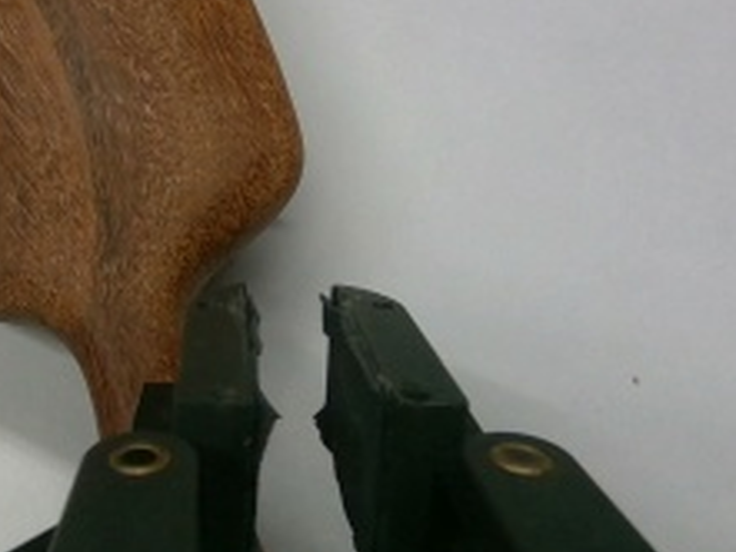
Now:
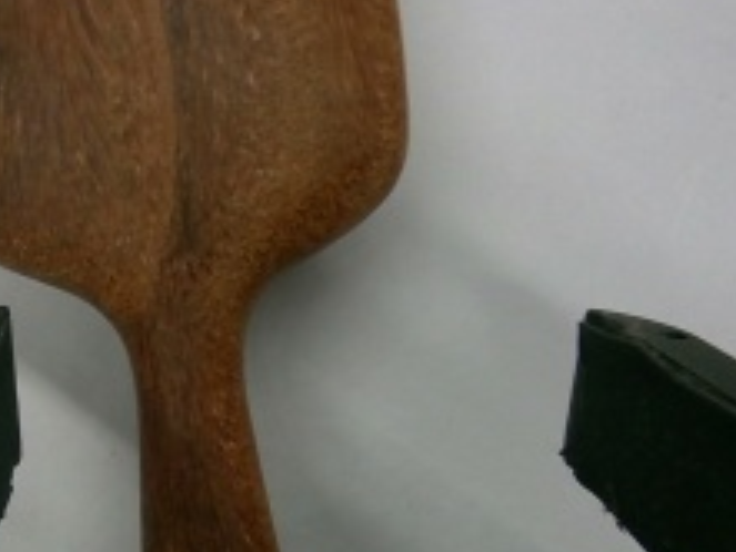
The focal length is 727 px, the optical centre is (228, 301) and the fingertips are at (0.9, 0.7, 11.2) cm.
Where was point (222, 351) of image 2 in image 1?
[161, 339]
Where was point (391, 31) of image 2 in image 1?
[266, 59]
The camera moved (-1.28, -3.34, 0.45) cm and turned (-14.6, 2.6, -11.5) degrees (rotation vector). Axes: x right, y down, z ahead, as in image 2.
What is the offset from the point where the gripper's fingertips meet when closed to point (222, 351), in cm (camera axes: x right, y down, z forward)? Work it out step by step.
Same point in image 1: (161, 339)
Lens distortion: small
Without the rotation = (161, 339) rotated by (14.6, -2.6, 11.5) degrees = (138, 134)
Parallax in y = 134 - 351 = -217 px
Pixels from centre = 134 - 301 = -167 px
Depth = (focal length * move down - pixels from centre * move ahead) / parallax = (727 * (-3.34) - (-167) * 0.45) / (-217) = (-2428.18 - (-75.15)) / (-217) = -2353.03 / (-217) = 10.8 cm
Right of the camera = (x - centre x) * depth / focal length = (222 - 228) * 10.8 / 727 = -0.1 cm
Down from the camera = (y - centre y) * depth / focal length = (351 - 301) * 10.8 / 727 = 0.7 cm
From the fingertips = (right, down, depth) - fingertips = (-0.1, 0.7, 10.8) - (0.9, 0.7, 11.2) = (-1.0, 0.0, -0.4) cm
If I closed now, would that point be between the fingertips? yes
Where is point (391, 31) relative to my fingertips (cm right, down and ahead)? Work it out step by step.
Same point in image 1: (266, 59)
Lens distortion: small
Without the rotation = (266, 59) rotated by (14.6, -2.6, 11.5) degrees = (309, -157)
Parallax in y = -157 - 31 = -188 px
Pixels from centre = -157 - 301 = -458 px
Depth = (focal length * move down - pixels from centre * move ahead) / parallax = (727 * (-3.34) - (-458) * 0.45) / (-188) = (-2428.18 - (-206.1)) / (-188) = -2222.08 / (-188) = 11.8 cm
Right of the camera = (x - centre x) * depth / focal length = (391 - 228) * 11.8 / 727 = 2.6 cm
Down from the camera = (y - centre y) * depth / focal length = (31 - 301) * 11.8 / 727 = -4.4 cm
From the fingertips = (right, down, depth) - fingertips = (2.6, -4.4, 11.8) - (0.9, 0.7, 11.2) = (1.7, -5.1, 0.6) cm
If I closed now, would that point be between the fingertips? no
